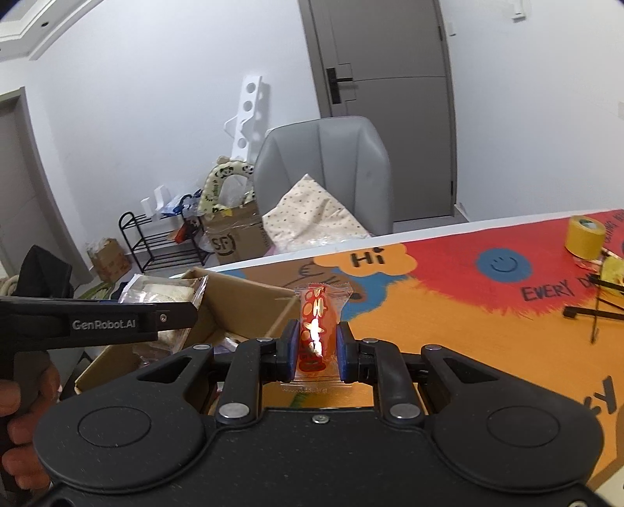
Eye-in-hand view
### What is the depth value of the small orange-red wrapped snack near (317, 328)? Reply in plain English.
It's roughly 13.2 cm from the lens.

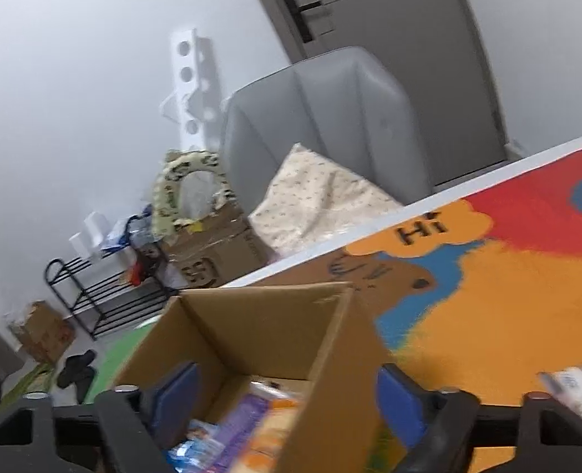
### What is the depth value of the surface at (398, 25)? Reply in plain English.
It's roughly 162.9 cm from the lens.

